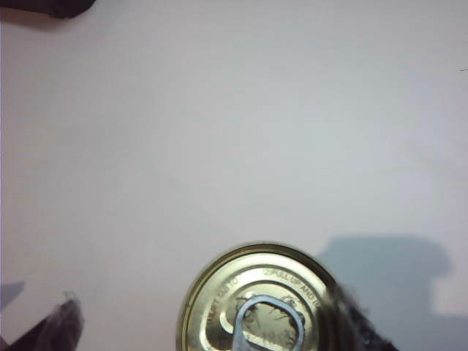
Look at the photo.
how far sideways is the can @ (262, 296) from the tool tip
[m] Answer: right by 0.016 meters
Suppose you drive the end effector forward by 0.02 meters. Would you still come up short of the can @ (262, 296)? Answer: no
